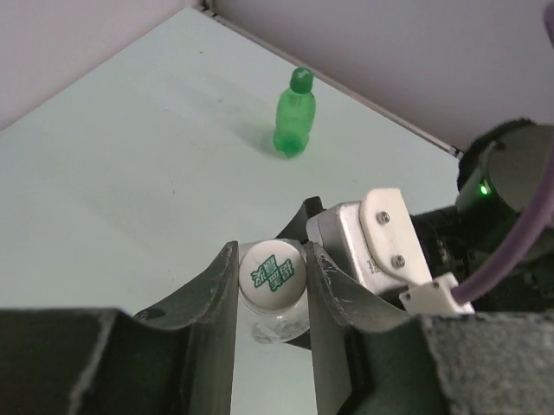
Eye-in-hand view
The real width of the translucent green bottle is roughly 0.060 metres.
To grasp the green cap located at (x=299, y=79), the gripper must open about 0.030 metres.
Between the pale mint table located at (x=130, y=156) and the white cap located at (x=270, y=277), the one lying at greater depth is the pale mint table.
